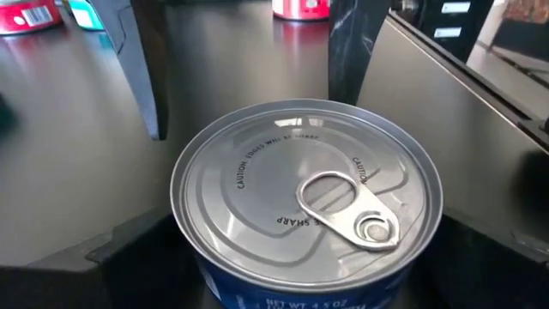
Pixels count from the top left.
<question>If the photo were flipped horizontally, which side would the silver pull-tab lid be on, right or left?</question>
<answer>Left</answer>
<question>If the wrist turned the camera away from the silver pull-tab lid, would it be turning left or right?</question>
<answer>Left</answer>
